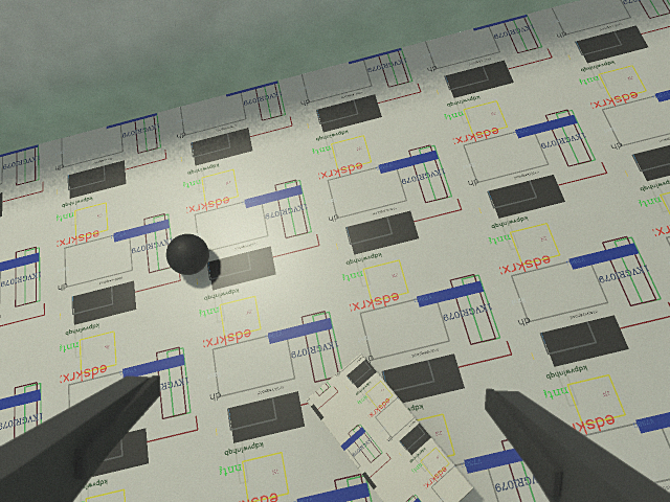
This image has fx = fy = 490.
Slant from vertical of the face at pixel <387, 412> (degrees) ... 90
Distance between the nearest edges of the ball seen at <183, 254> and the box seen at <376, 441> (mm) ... 176
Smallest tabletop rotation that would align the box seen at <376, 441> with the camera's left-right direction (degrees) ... 51
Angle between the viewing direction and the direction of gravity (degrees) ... 20
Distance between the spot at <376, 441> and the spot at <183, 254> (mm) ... 262
